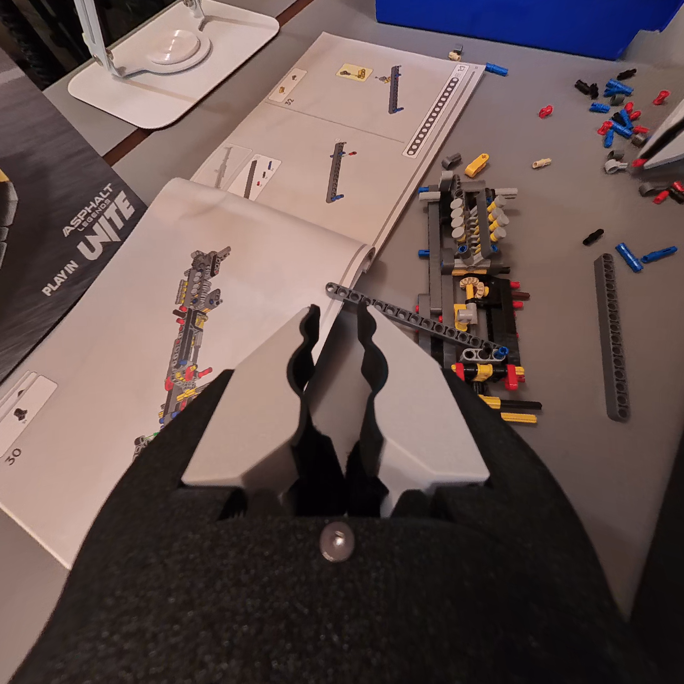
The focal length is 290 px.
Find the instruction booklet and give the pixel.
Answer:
(259, 240)

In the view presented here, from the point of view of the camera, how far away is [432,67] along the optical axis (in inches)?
11.94

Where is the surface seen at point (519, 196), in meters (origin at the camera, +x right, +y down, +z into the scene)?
(0.150, -0.122, 0.241)

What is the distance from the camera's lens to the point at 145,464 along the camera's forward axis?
0.216 ft

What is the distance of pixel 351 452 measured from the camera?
17.9cm

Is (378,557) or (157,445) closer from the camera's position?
(378,557)

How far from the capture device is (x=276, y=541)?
0.049 metres

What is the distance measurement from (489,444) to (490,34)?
1.484 ft

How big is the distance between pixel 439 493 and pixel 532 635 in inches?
0.95

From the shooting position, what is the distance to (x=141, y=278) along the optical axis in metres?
0.226

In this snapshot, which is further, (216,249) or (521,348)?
(216,249)

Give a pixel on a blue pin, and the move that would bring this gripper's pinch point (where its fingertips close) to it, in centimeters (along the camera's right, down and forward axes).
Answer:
(501, 350), offset (9.1, 1.9, 1.1)

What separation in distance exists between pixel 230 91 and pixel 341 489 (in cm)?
41.1

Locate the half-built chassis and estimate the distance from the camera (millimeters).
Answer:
(470, 288), 204 millimeters

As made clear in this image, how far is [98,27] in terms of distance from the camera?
0.271m

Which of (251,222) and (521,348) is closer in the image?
(521,348)

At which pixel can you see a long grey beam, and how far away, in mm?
(414,320), 185 mm

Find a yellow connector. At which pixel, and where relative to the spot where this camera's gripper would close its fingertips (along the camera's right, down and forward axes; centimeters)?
[477,164], offset (11.7, -13.9, 9.5)

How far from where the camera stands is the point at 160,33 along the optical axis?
1.162 ft

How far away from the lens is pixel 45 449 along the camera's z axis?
0.622 feet

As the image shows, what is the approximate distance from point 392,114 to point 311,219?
0.488 ft

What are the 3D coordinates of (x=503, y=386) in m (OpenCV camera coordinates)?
(0.106, 0.029, 0.188)

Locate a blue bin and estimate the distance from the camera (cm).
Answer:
(518, 22), 29.6 cm
